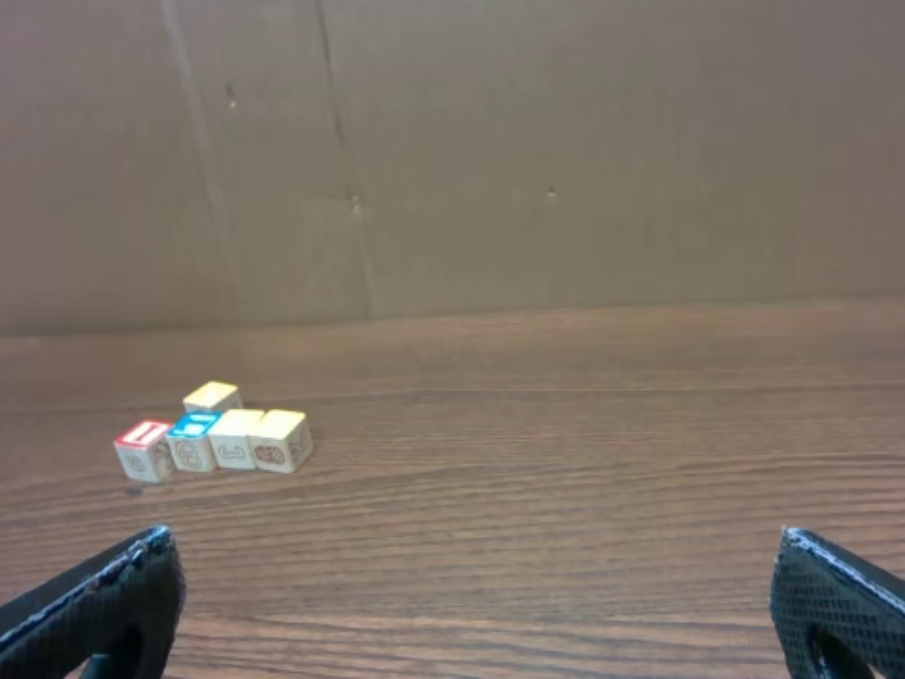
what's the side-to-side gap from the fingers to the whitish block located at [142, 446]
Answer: 227 mm left.
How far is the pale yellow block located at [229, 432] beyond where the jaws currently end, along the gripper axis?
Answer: Approx. 281 mm.
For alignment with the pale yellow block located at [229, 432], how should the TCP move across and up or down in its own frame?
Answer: 170 mm left, 163 mm down.
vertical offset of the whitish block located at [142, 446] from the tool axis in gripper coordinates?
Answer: 168 mm down.
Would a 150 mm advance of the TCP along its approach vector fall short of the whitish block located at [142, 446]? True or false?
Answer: True.
